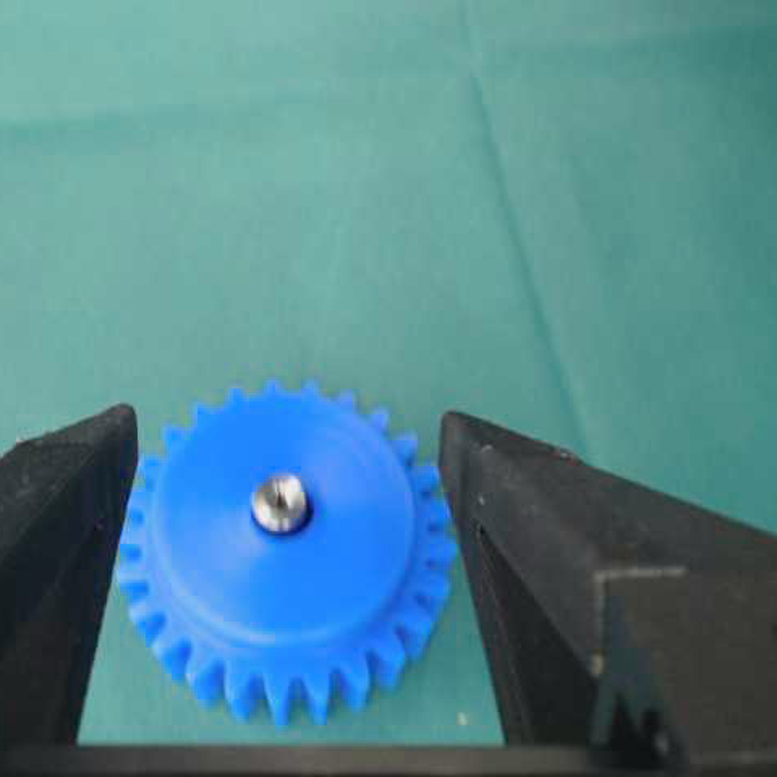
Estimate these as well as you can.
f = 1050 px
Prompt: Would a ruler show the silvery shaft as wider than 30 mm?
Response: No

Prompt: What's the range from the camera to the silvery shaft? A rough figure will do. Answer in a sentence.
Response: The silvery shaft is at a depth of 228 mm.

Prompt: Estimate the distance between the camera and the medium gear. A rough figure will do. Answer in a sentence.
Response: The range from the camera to the medium gear is 226 mm.

